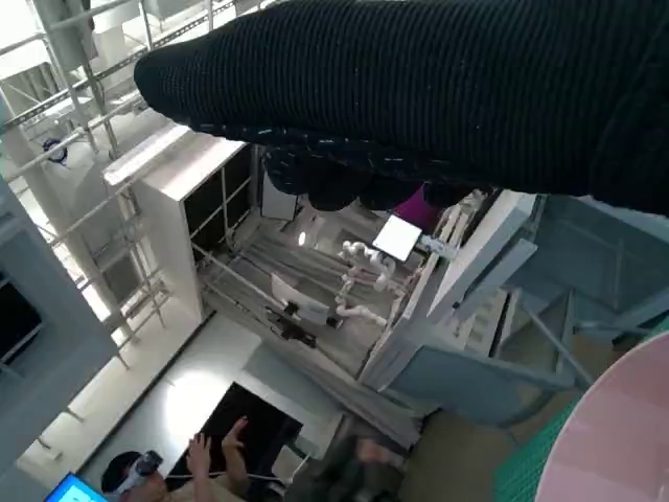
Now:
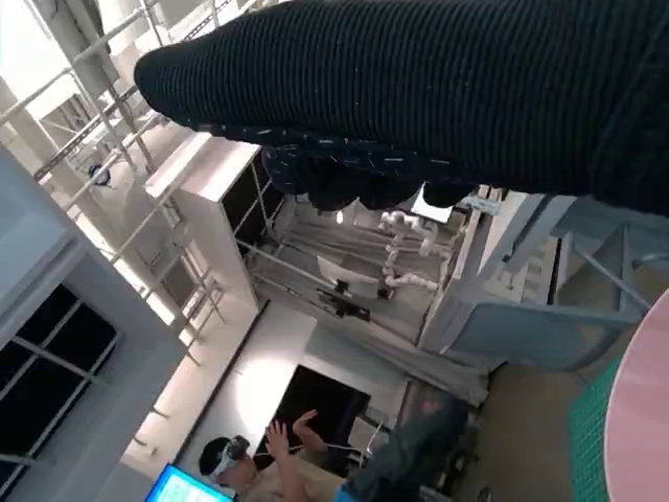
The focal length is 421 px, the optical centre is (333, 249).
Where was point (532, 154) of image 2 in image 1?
on the gripper
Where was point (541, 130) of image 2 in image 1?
on the gripper
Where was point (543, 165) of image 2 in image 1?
on the gripper
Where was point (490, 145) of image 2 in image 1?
on the gripper
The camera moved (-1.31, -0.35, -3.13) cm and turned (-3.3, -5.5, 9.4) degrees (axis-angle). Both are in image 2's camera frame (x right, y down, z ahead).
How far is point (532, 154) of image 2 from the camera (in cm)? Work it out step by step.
Match in image 1: it moves with the camera, so can't triangulate
Depth by eye ≈ 6.6 cm
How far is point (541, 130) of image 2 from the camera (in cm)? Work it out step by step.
Match in image 1: it moves with the camera, so can't triangulate
Depth by eye ≈ 6.4 cm
